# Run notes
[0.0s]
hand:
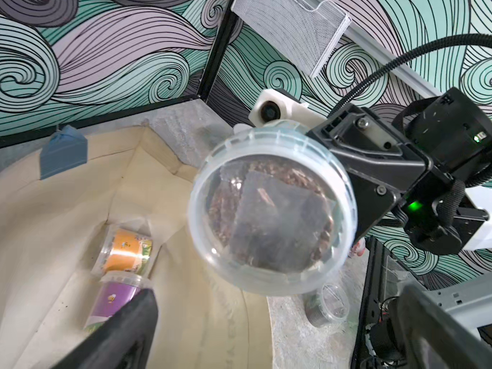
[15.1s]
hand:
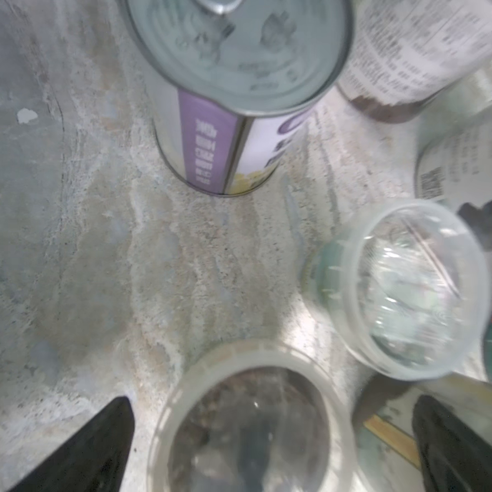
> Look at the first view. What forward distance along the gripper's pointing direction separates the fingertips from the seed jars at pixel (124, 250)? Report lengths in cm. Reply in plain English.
19.5 centimeters more.
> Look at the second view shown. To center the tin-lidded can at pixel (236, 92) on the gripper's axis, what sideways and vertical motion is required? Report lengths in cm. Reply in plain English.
The move is 1.0 centimeters left and 8.9 centimeters up.
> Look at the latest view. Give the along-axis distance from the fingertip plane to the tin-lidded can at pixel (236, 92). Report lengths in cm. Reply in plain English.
About 2.9 centimeters along the axis.
